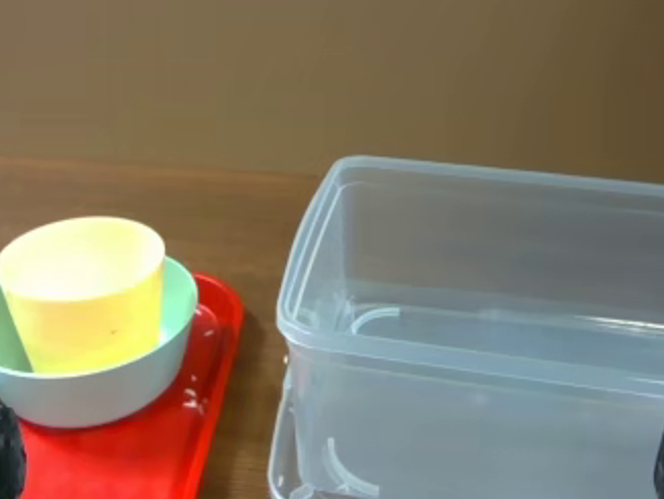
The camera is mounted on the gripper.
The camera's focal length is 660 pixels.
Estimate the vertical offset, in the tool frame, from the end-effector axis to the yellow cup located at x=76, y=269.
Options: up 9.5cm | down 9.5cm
down 9.5cm
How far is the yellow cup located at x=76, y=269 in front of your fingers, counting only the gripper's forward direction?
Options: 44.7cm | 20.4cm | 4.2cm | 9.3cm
20.4cm
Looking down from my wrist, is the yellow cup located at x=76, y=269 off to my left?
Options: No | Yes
Yes
